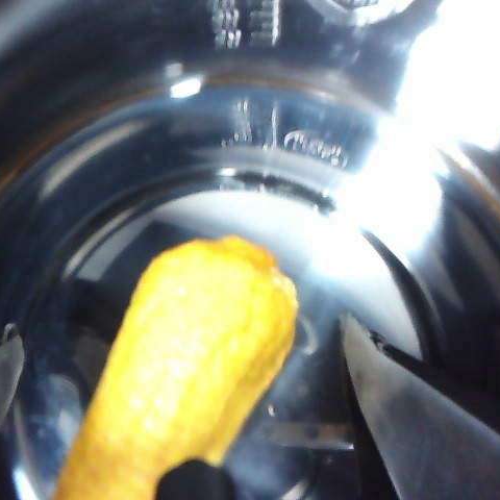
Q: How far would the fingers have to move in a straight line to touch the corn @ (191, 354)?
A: About 3.0 cm
